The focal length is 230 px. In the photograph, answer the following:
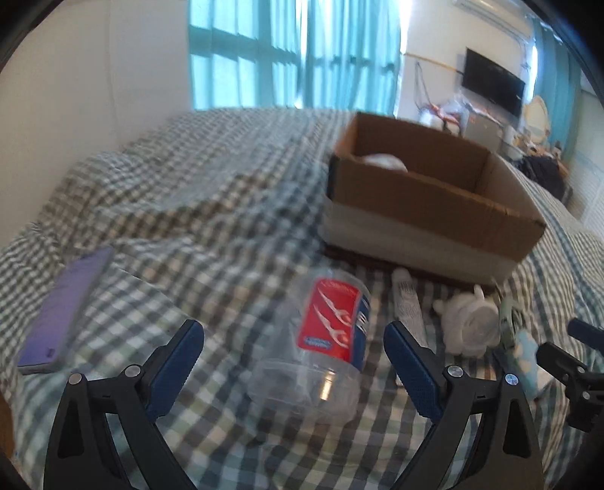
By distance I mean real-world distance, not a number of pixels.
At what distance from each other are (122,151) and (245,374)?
579 millimetres

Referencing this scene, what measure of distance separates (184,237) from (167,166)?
221mm

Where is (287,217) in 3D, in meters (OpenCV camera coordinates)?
(-0.006, -0.043, 0.245)

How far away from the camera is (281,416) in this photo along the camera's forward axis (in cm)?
12.7

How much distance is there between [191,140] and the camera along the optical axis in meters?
0.432

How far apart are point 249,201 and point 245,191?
0.063ft

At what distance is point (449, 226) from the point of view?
155 millimetres

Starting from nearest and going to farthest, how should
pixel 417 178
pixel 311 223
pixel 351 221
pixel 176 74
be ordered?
pixel 417 178 < pixel 351 221 < pixel 311 223 < pixel 176 74

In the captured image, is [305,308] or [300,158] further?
[300,158]

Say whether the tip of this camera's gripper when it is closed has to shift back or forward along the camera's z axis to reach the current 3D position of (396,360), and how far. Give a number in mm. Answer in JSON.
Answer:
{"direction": "back", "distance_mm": 38}

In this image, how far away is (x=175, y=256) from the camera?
0.203 m

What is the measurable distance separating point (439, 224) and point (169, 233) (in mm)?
279

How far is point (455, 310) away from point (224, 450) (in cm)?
19.0

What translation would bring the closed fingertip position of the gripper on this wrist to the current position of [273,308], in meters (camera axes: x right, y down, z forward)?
(-0.015, 0.004, 0.046)

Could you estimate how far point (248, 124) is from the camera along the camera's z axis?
0.488 m

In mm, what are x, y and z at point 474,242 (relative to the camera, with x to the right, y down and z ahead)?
(155, -14, 153)

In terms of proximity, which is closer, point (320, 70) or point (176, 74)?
point (176, 74)

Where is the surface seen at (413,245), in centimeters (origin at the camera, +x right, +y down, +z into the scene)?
(10.4, -1.1, 18.2)

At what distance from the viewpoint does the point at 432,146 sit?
259 millimetres

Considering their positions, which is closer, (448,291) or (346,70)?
(448,291)

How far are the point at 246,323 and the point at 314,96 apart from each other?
237.8cm

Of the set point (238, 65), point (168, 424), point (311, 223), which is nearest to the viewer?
point (168, 424)

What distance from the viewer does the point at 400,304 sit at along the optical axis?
0.578 ft

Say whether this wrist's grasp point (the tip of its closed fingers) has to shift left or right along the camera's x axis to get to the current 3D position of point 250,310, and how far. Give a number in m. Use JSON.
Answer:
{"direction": "left", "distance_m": 0.033}

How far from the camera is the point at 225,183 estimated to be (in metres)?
0.284

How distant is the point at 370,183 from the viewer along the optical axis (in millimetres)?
160

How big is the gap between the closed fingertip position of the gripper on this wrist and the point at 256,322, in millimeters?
50
